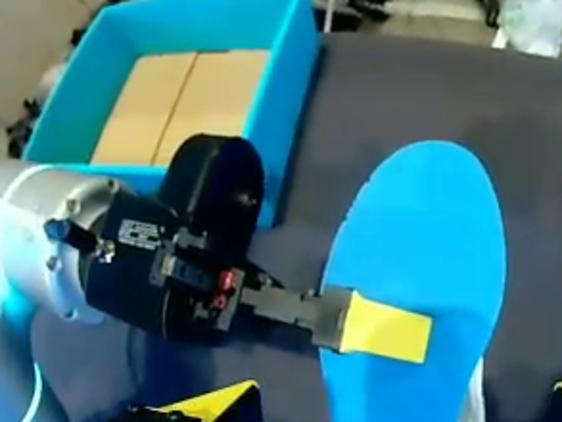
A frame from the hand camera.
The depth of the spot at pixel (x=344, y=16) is sixty-three inches.
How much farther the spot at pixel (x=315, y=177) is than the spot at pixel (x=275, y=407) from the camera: four inches.
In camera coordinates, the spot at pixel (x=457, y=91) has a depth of twenty inches.
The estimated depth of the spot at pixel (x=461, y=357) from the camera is six inches.
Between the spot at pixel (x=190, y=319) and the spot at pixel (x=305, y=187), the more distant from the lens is the spot at pixel (x=305, y=187).
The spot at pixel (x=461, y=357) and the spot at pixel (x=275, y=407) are thirteen inches apart.
